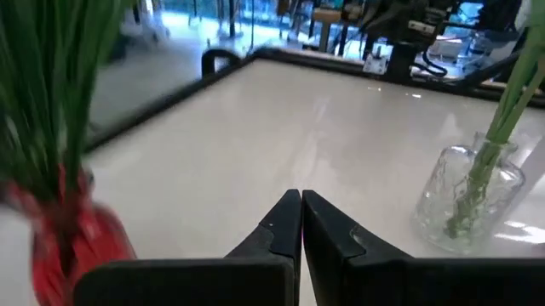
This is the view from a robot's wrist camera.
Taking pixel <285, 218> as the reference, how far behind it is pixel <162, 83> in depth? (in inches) 102.0 inches
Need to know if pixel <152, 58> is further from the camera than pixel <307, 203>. yes
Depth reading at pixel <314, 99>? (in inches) 21.4 inches
